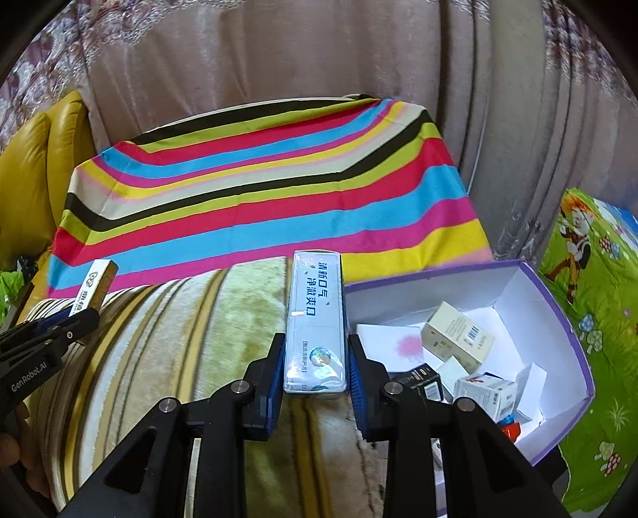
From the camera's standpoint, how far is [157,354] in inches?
5.13

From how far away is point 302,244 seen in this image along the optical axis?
31.9cm

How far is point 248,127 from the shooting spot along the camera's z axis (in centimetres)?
61.3

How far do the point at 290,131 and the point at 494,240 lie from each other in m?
0.973

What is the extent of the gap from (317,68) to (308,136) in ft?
0.768

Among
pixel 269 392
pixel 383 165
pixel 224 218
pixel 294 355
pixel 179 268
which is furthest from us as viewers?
pixel 383 165

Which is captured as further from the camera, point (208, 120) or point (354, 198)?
point (208, 120)

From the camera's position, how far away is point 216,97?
21.33 inches

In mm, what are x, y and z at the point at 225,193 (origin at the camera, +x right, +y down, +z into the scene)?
(-177, -161, 444)

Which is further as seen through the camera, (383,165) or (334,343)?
(383,165)

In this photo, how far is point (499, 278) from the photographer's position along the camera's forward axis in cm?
29.4

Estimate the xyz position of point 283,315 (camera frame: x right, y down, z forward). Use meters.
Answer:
(-0.022, 0.029, 0.171)

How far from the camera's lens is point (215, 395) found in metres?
0.067

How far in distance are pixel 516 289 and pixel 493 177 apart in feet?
1.989

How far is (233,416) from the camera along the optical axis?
2.33 inches

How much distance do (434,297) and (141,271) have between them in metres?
0.424

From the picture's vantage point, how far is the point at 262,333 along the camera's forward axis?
153 mm

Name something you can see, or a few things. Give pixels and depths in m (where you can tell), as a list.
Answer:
- open purple-edged white box (558,314)
- green cartoon mat (589,258)
- long pale-blue toothpaste box (315,318): 0.103 m
- rainbow-striped cloth (259,199): 0.414 m
